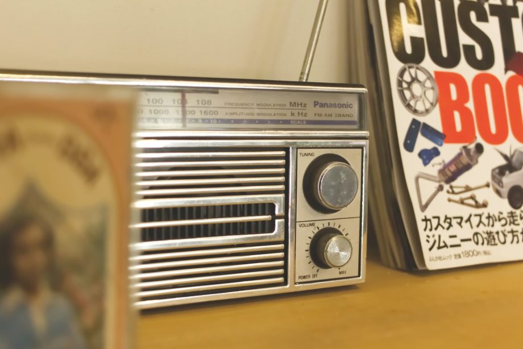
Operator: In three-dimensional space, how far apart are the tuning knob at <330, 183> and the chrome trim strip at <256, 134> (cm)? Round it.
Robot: 6cm.
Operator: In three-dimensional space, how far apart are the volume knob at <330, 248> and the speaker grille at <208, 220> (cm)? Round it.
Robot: 8cm.
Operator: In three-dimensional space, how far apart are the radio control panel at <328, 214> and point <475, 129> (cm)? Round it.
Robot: 16cm.
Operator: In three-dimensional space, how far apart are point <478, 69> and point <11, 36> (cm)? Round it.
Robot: 36cm.
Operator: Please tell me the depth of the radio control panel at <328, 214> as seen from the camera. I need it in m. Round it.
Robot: 0.50m.
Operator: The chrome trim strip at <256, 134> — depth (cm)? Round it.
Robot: 48cm.
